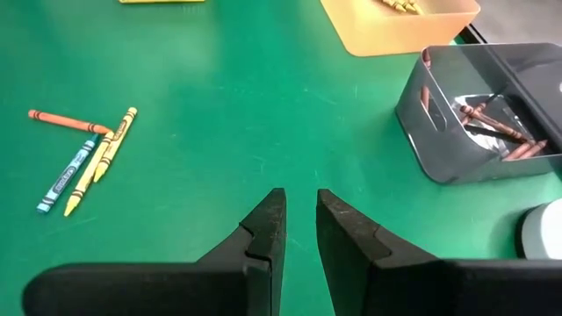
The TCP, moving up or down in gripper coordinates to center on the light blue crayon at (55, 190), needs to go 66 mm down.
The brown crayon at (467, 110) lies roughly 340 mm from the fingertips.
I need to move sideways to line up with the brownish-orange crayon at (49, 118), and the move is 255 mm left.
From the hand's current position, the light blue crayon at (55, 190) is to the left.
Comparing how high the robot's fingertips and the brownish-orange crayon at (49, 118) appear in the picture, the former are lower.
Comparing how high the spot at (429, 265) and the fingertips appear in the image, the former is lower.
